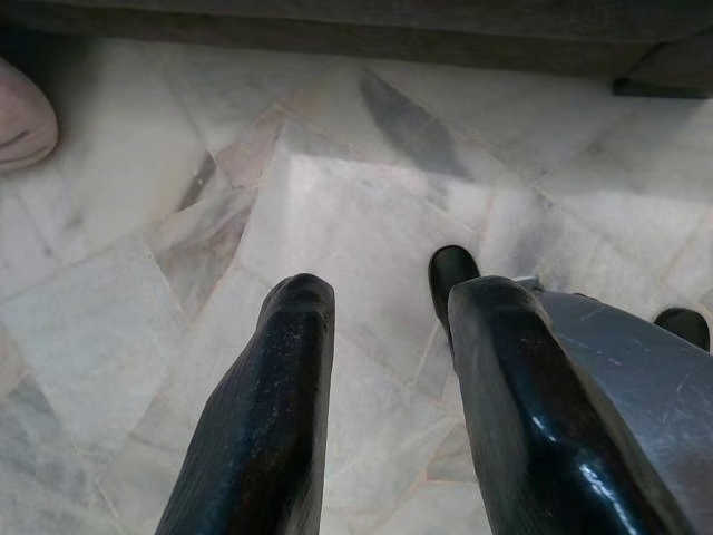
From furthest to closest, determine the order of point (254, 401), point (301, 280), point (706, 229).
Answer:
point (706, 229), point (301, 280), point (254, 401)

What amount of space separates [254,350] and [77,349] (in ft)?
2.600

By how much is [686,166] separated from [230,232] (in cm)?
64.1

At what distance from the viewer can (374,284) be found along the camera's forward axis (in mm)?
643

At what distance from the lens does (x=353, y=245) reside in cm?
64.7

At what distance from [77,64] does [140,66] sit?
135 mm

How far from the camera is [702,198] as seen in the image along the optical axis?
23.22 inches

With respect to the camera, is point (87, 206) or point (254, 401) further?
point (87, 206)

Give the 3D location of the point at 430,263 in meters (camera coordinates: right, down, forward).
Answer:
(0.103, -0.003, 0.632)

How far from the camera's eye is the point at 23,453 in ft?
2.428

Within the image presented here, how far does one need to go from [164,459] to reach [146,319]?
0.222 m

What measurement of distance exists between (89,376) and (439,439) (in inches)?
21.84

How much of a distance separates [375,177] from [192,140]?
0.952ft

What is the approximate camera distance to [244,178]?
67.2 cm

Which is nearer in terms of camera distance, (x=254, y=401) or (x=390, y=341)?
(x=254, y=401)

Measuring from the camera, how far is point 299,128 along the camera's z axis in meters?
0.657

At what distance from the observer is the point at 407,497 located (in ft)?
2.112

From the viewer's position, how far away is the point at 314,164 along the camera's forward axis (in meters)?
0.655

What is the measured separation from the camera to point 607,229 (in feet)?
1.988

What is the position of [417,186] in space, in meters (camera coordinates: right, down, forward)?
(0.085, -0.111, 0.635)

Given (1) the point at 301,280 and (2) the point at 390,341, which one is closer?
(1) the point at 301,280

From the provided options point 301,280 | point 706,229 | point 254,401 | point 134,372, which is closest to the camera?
point 254,401

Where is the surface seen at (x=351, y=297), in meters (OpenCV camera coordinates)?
(-0.008, 0.045, 0.648)
